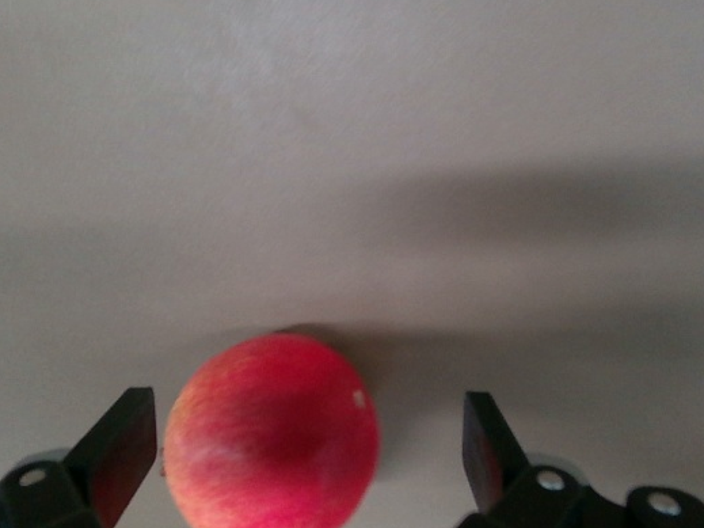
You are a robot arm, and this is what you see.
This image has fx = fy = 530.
Depth of the red apple-like fruit at (270,440) from the viewer?
(a) 17.4 cm (b) 5.5 cm (c) 9.7 cm
(a) 17.4 cm
Relative to the gripper's current aim, how far over and up or down is the red apple-like fruit at (270,440)?
left by 1.5 cm and down by 1.7 cm
